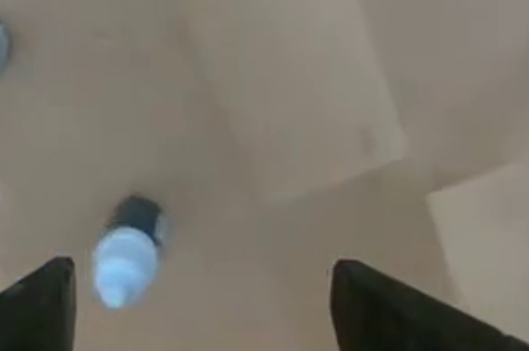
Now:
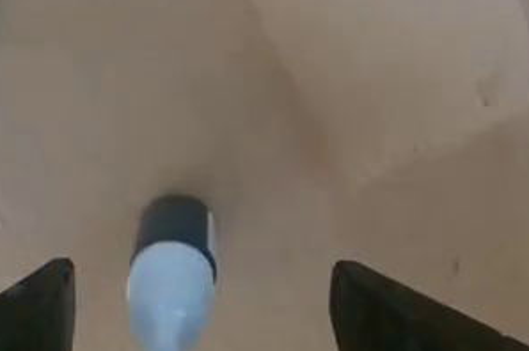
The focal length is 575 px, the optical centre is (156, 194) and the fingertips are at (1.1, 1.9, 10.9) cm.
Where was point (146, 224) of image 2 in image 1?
[114, 215]
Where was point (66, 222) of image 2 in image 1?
[54, 209]
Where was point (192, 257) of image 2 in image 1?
[145, 241]
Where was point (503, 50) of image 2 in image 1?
[375, 116]
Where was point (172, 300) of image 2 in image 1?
[127, 271]
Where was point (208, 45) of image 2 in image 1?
[170, 93]
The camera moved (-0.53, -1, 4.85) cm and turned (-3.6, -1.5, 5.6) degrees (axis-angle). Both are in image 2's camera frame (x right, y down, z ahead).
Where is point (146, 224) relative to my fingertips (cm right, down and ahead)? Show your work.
Same point in image 1: (114, 215)
Lens distortion: small
With the camera's turn undone = (114, 215) rotated by (3.6, 1.5, -5.6) degrees = (130, 182)
Shift in y = 182 − 224 = -42 px
Pixels from centre = 182 − 194 = -12 px
Depth = (focal length × move down − pixels from centre × move ahead) ÷ shift = (575 × (-1) − (-12) × 4.85) ÷ (-42) = (-575 − (-58.2)) ÷ (-42) = -516.8 ÷ (-42) = 12.3 cm
Right of the camera = (x − centre x) × depth ÷ focal length = (146 − 156) × 12.3 ÷ 575 = -0.2 cm
Down from the camera = (y − centre y) × depth ÷ focal length = (224 − 194) × 12.3 ÷ 575 = 0.6 cm
Offset = (right, down, depth) − fingertips = (-0.2, 0.6, 12.3) − (1.1, 1.9, 10.9) = (-1.3, -1.3, 1.4) cm
Between the fingers? no
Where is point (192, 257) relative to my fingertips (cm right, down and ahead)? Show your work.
Same point in image 1: (145, 241)
Lens distortion: small
With the camera's turn undone = (145, 241) rotated by (3.6, 1.5, -5.6) degrees = (163, 205)
Shift in y = 205 − 257 = -52 px
Pixels from centre = 205 − 194 = 11 px
Depth = (focal length × move down − pixels from centre × move ahead) ÷ shift = (575 × (-1) − 11 × 4.85) ÷ (-52) = (-575 − 53.35) ÷ (-52) = -628.35 ÷ (-52) = 12.1 cm
Right of the camera = (x − centre x) × depth ÷ focal length = (192 − 156) × 12.1 ÷ 575 = 0.8 cm
Down from the camera = (y − centre y) × depth ÷ focal length = (257 − 194) × 12.1 ÷ 575 = 1.3 cm
Offset = (right, down, depth) − fingertips = (0.8, 1.3, 12.1) − (1.1, 1.9, 10.9) = (-0.3, -0.6, 1.2) cm
Between the fingers? maybe
